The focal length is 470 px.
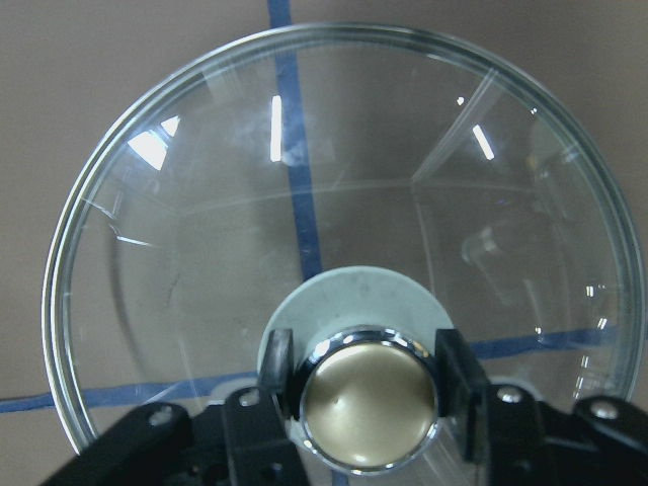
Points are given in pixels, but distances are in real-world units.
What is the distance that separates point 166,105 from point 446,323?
0.146 meters

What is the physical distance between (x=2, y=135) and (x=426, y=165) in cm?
19.3

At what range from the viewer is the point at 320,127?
210 millimetres

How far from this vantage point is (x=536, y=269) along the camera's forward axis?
22.3 centimetres

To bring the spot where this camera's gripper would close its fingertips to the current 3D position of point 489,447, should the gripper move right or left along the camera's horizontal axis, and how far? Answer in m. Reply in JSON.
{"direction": "right", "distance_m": 0.017}

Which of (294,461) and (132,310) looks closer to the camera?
(294,461)

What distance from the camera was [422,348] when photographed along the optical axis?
13.4cm

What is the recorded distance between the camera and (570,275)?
0.733ft

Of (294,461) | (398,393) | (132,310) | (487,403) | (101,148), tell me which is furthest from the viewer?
(132,310)

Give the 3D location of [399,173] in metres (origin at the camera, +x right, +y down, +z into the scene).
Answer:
(0.030, -0.031, 0.215)

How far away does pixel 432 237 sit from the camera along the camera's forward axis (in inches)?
8.72

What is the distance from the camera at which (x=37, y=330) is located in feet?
0.754

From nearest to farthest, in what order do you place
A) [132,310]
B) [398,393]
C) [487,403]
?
[487,403] → [398,393] → [132,310]

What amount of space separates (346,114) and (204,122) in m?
0.062

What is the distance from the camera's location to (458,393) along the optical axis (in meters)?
0.127

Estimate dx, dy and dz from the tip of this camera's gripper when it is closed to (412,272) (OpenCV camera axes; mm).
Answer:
(27, -24, 67)

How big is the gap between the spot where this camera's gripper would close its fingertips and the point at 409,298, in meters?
0.025

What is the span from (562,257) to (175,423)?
188 mm

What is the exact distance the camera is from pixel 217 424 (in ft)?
0.350

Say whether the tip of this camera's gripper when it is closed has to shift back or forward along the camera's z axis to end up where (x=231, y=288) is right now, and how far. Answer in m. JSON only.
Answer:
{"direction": "forward", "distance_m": 0.063}

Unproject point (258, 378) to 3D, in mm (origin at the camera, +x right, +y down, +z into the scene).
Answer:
(-19, 36, 124)

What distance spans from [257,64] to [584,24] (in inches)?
5.69

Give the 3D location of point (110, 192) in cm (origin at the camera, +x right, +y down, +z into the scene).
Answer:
(-9.9, -2.2, 21.1)

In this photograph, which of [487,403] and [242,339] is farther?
[242,339]

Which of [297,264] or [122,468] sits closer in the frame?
[122,468]

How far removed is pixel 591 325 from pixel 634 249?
0.046 meters

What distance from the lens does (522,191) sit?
0.216 m
